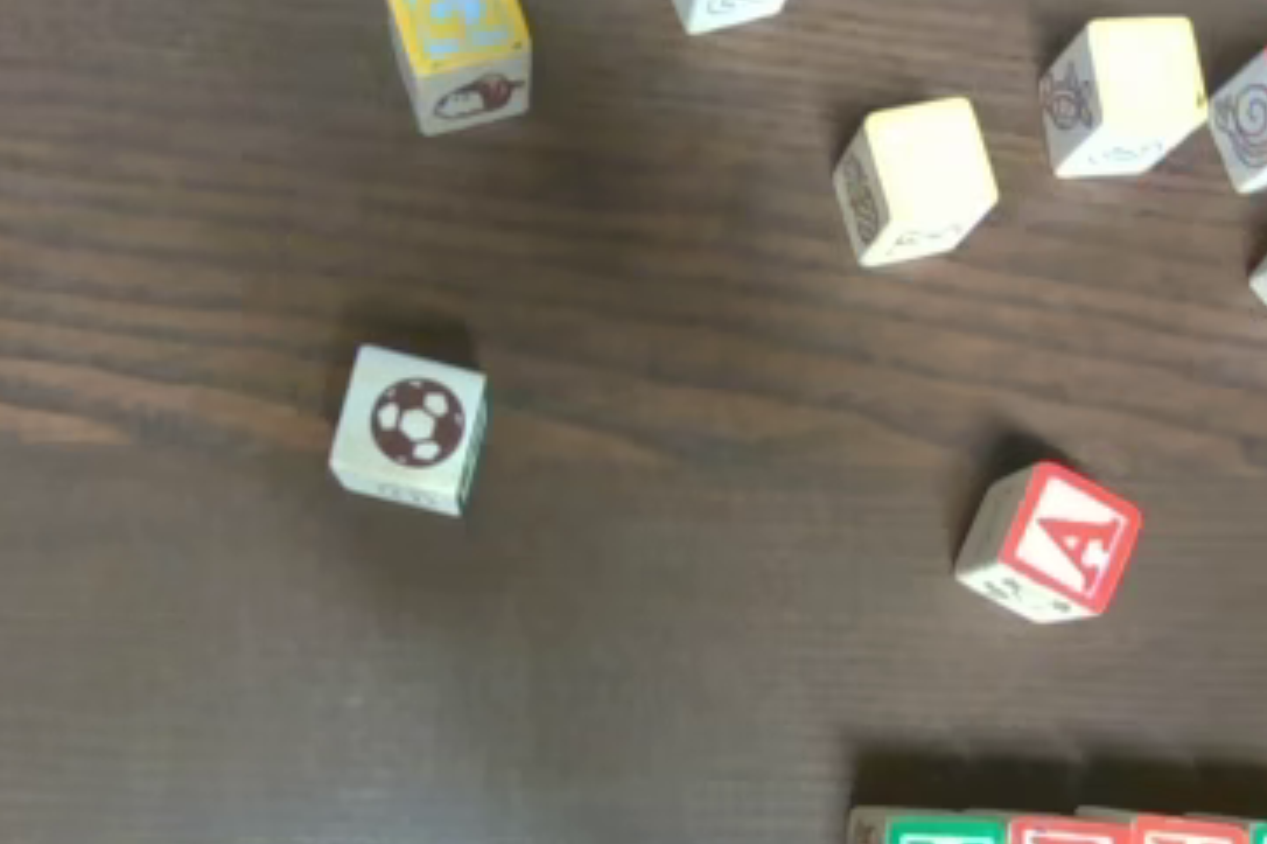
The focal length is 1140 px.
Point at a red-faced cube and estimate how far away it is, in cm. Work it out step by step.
Pixel: (1048, 541)
Endpoints: (982, 511), (1117, 579)
Size in the image = √((1117 − 982)² + (579 − 511)²) = 151 px
Actual size ≈ 3.6 cm
Distance = focal length × actual size ÷ size in the image = 1140 × 3.6 ÷ 151 = 27.2 cm
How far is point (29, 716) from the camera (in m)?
0.274
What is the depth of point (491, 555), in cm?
29.3
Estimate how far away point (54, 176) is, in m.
0.292
